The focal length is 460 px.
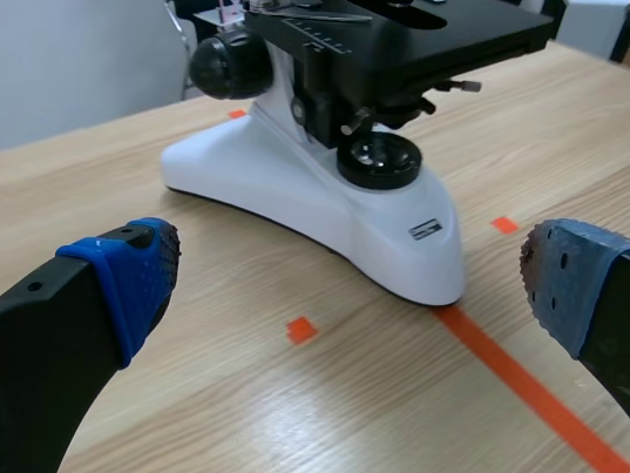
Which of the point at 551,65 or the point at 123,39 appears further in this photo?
the point at 123,39

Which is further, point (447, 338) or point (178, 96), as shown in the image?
point (178, 96)

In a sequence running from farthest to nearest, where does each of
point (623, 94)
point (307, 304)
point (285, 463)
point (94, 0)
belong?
1. point (94, 0)
2. point (623, 94)
3. point (307, 304)
4. point (285, 463)

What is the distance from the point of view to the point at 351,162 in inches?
13.32

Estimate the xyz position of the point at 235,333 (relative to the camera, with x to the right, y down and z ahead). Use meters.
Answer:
(-0.057, 0.070, 0.328)

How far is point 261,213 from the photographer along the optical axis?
40.0cm

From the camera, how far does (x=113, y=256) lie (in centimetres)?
9.2

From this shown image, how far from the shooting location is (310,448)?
267 mm

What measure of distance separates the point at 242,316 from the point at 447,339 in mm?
148

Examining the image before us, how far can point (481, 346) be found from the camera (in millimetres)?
319

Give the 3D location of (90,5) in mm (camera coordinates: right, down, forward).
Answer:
(-607, -627, 1246)

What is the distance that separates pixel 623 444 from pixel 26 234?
47.7 centimetres

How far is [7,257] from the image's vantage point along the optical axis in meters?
0.385

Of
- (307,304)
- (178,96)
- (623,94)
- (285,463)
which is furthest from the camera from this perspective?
(178,96)

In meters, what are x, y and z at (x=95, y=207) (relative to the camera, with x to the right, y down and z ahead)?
(-0.207, -0.028, 0.434)

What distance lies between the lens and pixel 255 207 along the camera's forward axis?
1.304 feet

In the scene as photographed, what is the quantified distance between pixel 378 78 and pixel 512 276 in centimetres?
22.3

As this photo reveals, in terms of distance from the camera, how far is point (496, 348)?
31.8 cm

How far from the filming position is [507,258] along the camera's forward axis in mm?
383

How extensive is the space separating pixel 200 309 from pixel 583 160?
0.426 m

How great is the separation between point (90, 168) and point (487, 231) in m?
0.400

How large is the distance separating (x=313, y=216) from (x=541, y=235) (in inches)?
10.21
